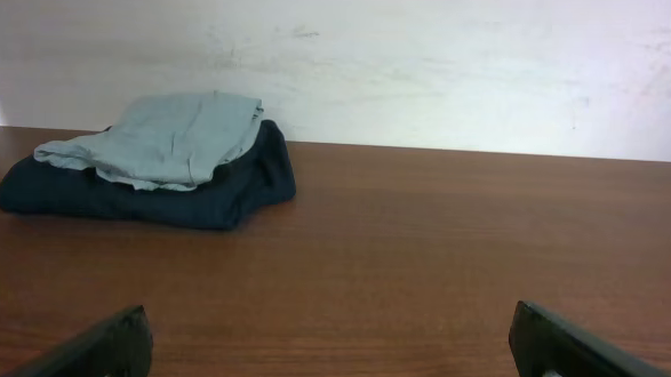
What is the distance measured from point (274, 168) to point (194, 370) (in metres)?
0.277

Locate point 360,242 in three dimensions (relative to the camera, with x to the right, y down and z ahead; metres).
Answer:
(0.027, 0.058, 0.400)

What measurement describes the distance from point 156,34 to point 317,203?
35.7 centimetres

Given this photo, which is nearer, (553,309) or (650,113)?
(553,309)

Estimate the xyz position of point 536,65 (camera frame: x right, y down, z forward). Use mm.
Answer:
(307, -187, 565)

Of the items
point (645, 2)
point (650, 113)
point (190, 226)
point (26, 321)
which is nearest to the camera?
point (26, 321)

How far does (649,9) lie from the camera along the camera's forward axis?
525 mm

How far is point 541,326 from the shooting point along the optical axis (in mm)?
81

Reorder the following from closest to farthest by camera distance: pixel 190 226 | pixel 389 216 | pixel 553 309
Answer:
1. pixel 553 309
2. pixel 190 226
3. pixel 389 216

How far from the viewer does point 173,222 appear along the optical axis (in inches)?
15.48

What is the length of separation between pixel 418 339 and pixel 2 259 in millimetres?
386

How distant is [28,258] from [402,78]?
516mm

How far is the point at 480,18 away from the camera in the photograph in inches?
20.96

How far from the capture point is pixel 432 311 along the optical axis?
32.2cm

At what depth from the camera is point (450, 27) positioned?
1.768ft

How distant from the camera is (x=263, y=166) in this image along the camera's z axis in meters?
0.489

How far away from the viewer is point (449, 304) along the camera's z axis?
0.330m

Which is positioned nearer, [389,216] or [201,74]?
[389,216]

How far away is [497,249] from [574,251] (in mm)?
87

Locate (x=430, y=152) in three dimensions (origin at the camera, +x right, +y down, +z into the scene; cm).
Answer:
(15.8, -6.0, 62.2)

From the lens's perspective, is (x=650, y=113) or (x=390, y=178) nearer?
(x=390, y=178)

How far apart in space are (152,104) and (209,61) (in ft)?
0.437

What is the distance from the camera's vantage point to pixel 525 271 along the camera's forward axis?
0.375 meters
